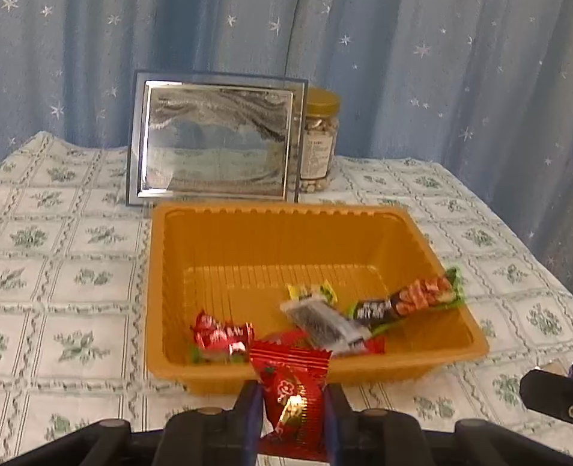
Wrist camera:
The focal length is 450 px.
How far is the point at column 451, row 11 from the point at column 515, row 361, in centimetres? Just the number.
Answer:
61.6
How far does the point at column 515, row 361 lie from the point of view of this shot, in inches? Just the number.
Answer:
16.2
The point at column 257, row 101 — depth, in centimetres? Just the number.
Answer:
54.5
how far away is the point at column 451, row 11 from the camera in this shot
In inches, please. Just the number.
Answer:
27.8
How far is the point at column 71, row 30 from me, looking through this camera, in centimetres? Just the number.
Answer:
62.7
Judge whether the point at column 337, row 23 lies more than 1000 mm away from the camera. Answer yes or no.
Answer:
no
